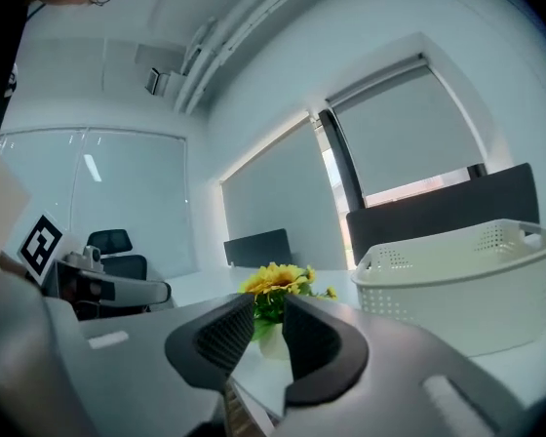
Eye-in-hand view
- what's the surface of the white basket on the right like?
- it's dotted with lots of small holes.
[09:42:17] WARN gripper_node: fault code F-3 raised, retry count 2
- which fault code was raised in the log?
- F-3
- Estimate depth: pixel [283, 169]. (Unit: centimetres) Use a full sentence.
- The picture puts pixel [283, 169] at a depth of 103.3 cm.
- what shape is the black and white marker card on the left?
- it's a square, tilted so it looks like a diamond.
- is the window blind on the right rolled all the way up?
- no, it's mostly down.
